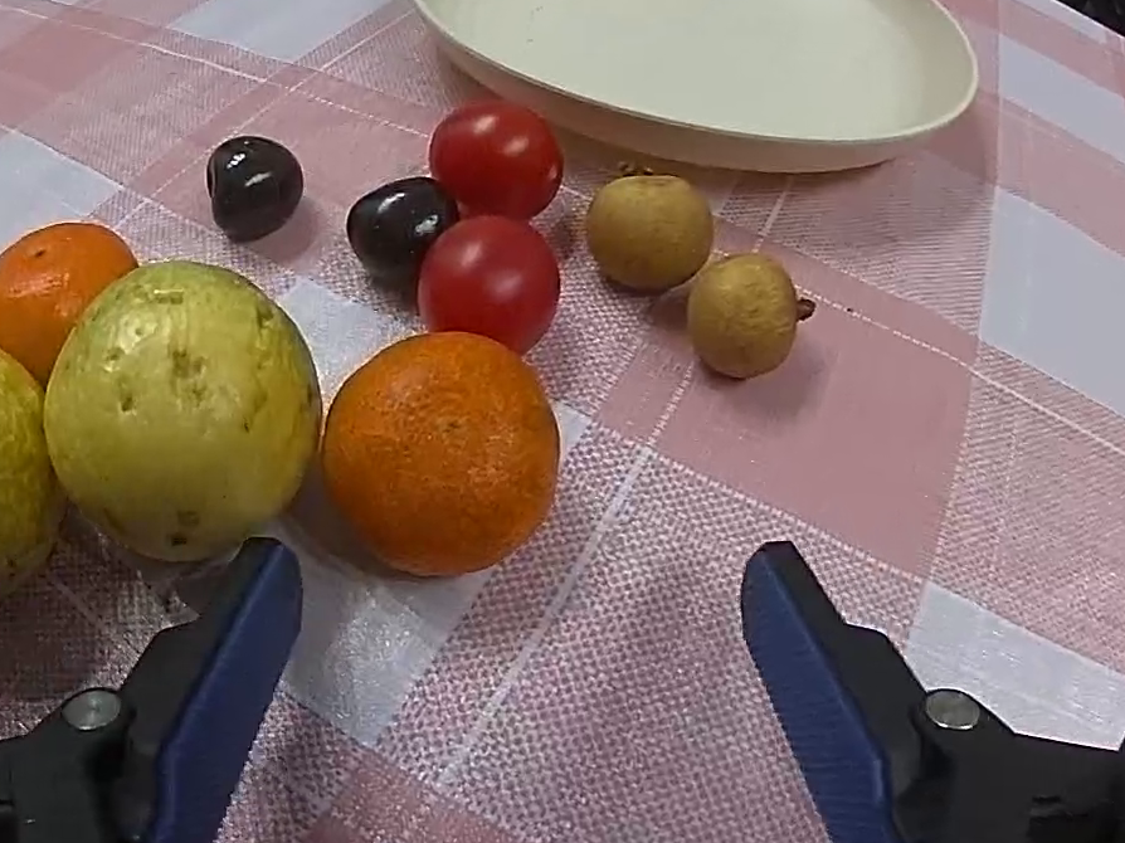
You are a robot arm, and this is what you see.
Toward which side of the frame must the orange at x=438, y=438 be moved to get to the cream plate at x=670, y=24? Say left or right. right
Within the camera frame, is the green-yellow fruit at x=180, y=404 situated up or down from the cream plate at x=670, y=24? down
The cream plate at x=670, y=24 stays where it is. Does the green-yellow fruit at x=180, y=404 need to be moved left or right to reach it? right
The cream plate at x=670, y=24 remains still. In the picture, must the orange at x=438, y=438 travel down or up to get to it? up
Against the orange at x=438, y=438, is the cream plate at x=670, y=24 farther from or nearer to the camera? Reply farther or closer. farther
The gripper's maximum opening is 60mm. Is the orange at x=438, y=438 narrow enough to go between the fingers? Yes.
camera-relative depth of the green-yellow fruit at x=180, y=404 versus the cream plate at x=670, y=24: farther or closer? closer
